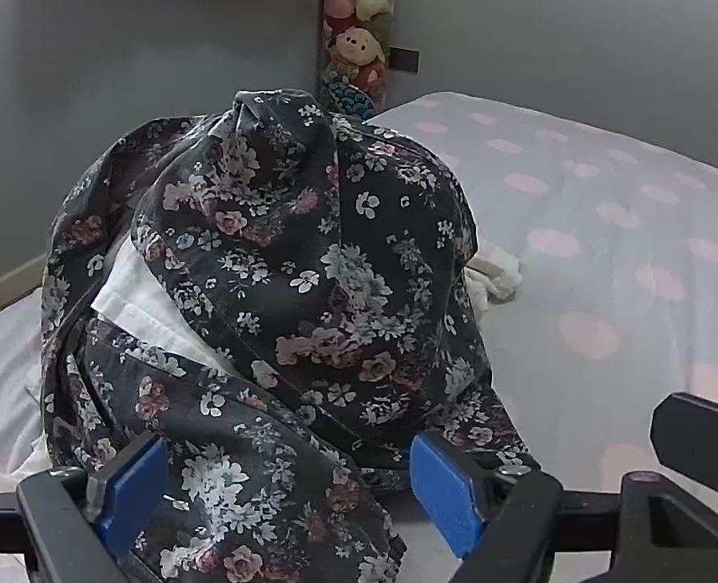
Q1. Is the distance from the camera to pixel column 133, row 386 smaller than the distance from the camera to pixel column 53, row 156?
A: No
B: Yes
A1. B

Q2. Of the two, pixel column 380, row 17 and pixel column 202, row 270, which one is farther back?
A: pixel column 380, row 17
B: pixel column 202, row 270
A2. A

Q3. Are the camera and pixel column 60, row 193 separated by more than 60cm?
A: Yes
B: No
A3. A

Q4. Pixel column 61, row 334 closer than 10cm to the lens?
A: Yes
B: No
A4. B

